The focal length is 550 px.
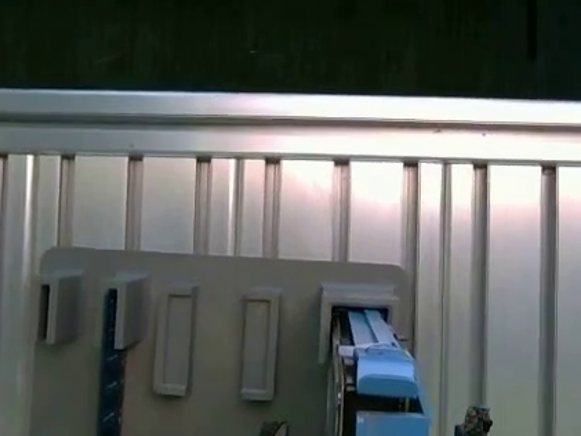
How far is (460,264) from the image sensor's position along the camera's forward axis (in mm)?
306

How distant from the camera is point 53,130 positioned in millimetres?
326

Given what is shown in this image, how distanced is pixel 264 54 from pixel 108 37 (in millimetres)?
325

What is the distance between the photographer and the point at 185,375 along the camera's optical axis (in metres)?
0.302

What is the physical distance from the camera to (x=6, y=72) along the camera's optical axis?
1172 mm

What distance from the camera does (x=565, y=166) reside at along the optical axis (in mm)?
303

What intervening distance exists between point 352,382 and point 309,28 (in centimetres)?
105.4

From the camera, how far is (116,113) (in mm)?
322

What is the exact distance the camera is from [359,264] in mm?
305

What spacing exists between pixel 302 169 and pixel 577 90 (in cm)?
99.7

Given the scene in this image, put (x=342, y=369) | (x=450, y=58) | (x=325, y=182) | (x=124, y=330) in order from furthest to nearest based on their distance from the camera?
1. (x=450, y=58)
2. (x=325, y=182)
3. (x=124, y=330)
4. (x=342, y=369)

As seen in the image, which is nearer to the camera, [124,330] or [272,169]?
[124,330]

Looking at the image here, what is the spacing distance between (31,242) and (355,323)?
0.201 metres

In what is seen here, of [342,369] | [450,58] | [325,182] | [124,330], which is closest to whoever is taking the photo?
[342,369]

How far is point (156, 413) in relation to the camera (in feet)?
1.017

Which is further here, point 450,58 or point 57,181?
point 450,58

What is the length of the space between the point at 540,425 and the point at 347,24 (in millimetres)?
965

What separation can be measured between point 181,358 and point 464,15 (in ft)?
3.363

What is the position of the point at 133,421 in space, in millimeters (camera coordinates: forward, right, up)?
(311, -87, -113)

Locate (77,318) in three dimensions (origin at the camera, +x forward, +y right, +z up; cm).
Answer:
(31.1, -11.6, -5.5)

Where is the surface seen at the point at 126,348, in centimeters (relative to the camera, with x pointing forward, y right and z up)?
(31.2, -9.0, -7.2)

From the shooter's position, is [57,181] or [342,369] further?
[57,181]

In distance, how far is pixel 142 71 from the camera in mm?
1147
